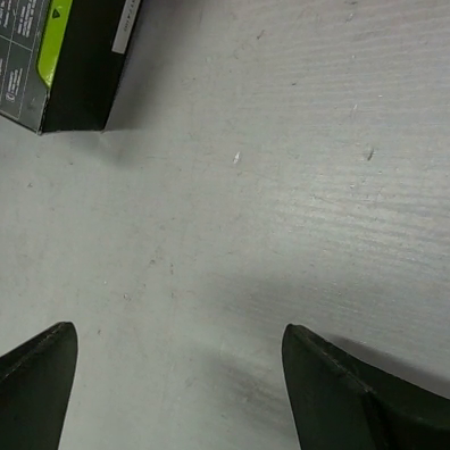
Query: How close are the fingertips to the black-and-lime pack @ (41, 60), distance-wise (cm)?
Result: 12.9 cm
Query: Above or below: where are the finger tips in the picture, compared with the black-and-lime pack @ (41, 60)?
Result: below
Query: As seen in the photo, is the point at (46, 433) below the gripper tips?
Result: yes
